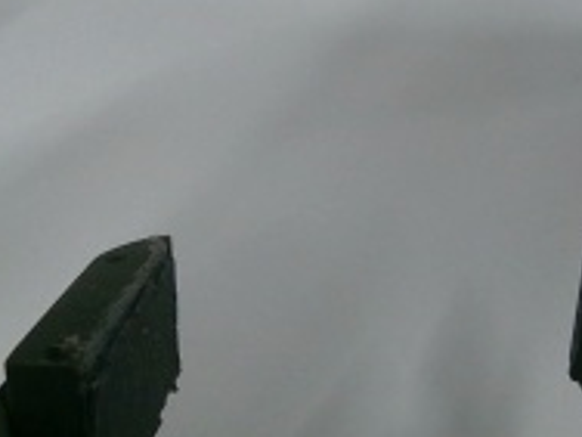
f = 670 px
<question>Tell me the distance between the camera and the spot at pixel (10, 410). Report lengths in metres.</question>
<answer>0.068m.</answer>
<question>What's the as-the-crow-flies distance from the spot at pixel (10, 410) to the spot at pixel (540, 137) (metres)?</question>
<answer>0.185m.</answer>
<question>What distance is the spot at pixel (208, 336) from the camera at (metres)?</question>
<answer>0.159m.</answer>
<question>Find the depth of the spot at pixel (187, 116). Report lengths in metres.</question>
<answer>0.215m.</answer>
